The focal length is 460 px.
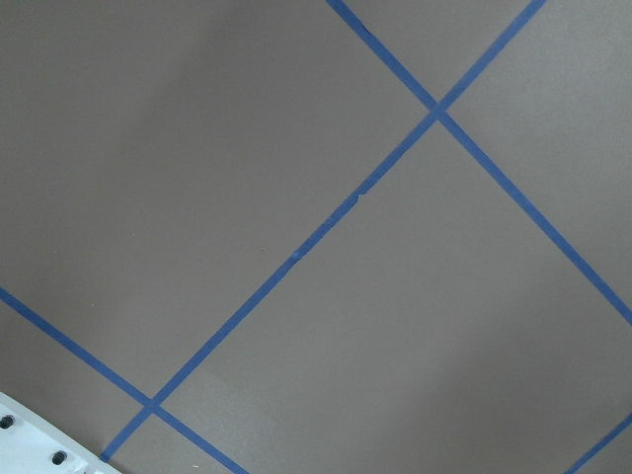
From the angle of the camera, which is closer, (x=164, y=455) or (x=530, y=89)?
(x=530, y=89)

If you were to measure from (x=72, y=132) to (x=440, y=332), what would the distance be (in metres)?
0.386

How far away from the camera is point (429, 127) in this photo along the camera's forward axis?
1.360 feet

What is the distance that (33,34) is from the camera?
1.232 ft

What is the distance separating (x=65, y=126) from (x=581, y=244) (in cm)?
48.7

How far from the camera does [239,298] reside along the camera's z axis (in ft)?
1.430

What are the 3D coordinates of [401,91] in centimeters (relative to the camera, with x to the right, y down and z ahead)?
(7.5, -13.1, 40.6)

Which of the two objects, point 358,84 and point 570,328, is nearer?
point 358,84

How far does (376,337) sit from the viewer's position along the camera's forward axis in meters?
0.454

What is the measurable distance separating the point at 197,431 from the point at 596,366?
41.8 cm

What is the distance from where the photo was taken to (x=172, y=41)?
0.384 metres

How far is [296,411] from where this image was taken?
0.465 meters

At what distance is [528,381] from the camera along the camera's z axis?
0.477m

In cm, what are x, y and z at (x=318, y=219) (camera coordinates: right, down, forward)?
(0.2, -1.9, 42.5)

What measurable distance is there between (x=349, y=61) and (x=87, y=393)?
0.396 m

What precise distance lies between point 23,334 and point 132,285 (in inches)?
4.47

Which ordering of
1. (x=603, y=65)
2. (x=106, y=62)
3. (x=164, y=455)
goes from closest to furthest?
(x=106, y=62) → (x=603, y=65) → (x=164, y=455)

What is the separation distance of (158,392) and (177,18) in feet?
1.125

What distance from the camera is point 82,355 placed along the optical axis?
17.20 inches

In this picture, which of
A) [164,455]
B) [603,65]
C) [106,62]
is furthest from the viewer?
[164,455]

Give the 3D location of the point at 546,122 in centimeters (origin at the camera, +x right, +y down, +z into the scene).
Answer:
(21.1, -10.7, 42.1)

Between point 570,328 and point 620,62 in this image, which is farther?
point 570,328

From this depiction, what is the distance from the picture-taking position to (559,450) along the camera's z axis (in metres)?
0.497
